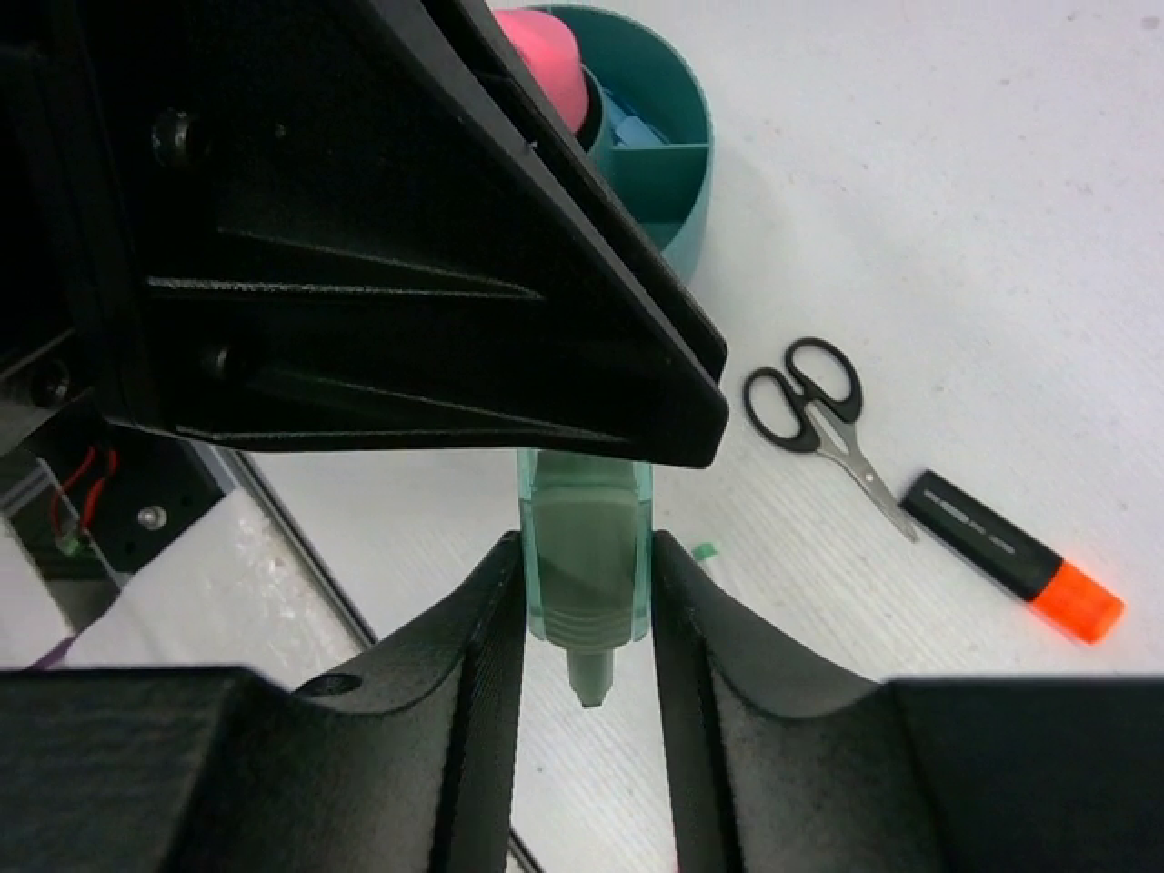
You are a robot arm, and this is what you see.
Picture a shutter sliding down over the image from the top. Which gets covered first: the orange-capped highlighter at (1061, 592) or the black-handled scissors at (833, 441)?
the black-handled scissors

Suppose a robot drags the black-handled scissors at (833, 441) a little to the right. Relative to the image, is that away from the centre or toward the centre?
away from the centre

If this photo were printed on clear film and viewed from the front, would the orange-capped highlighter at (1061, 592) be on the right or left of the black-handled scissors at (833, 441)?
right

